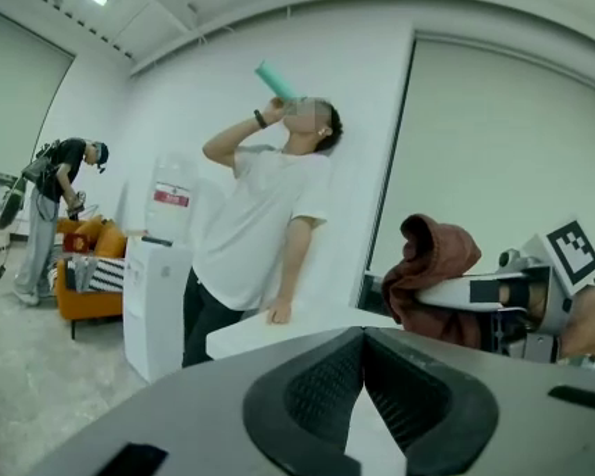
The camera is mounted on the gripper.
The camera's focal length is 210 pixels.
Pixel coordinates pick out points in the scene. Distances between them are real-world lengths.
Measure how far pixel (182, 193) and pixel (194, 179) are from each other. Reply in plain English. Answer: Measured point to point, pixel (182, 193) and pixel (194, 179) are 11.6cm apart.
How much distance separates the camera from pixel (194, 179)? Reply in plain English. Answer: Along the camera's viewing axis, pixel (194, 179) is 122.5cm out.
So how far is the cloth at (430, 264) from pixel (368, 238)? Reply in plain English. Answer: A straight line from the cloth at (430, 264) to pixel (368, 238) would be 83.4cm long.
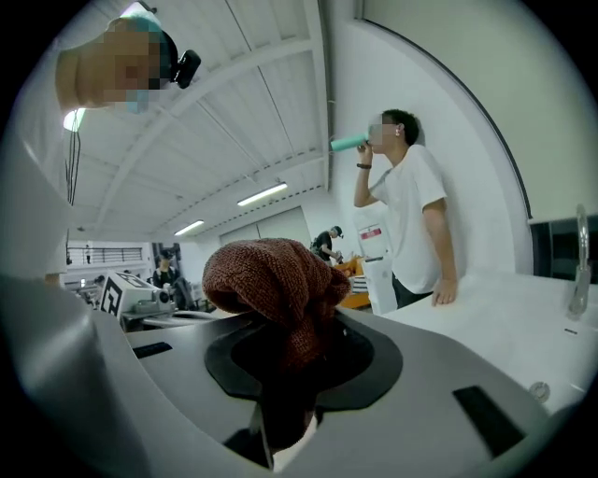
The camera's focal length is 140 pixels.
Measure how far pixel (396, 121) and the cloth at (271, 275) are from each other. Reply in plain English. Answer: Measured point to point, pixel (396, 121) and the cloth at (271, 275) are 84.4cm apart.
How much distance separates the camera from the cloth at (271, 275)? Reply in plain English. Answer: Along the camera's viewing axis, the cloth at (271, 275) is 7.4cm out.
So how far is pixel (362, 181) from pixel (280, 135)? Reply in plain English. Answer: A straight line from pixel (362, 181) to pixel (280, 135) would be 190.6cm long.
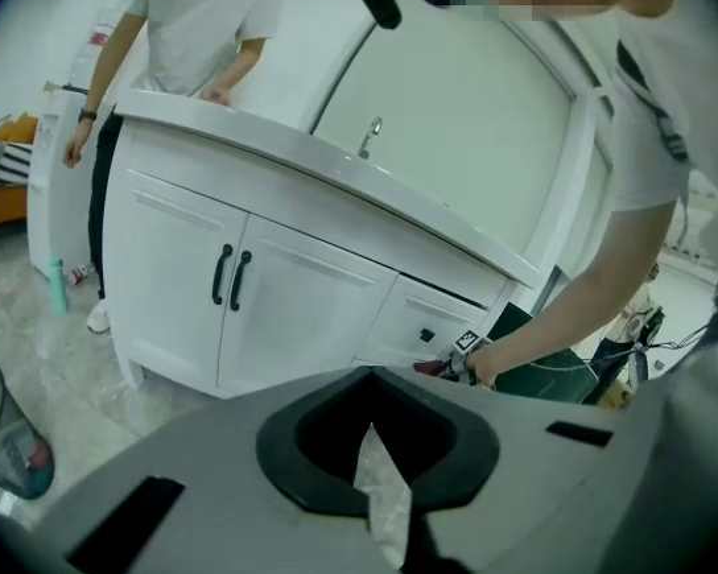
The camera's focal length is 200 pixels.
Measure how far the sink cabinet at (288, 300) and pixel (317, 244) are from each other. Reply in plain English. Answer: Measured point to point, the sink cabinet at (288, 300) and pixel (317, 244) are 12.1cm apart.
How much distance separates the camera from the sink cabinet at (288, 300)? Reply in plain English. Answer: Along the camera's viewing axis, the sink cabinet at (288, 300) is 36.8cm out.
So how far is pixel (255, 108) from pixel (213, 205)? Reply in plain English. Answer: A straight line from pixel (255, 108) to pixel (213, 205) would be 59.3cm long.
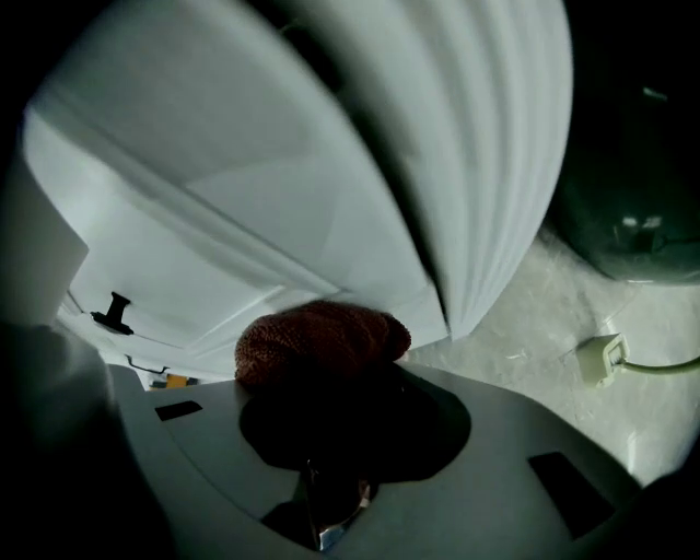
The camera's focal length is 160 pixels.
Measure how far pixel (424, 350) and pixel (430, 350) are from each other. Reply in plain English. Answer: Measured point to point, pixel (424, 350) and pixel (430, 350) are 1.5cm apart.
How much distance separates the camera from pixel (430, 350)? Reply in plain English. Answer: Along the camera's viewing axis, pixel (430, 350) is 42.3cm out.
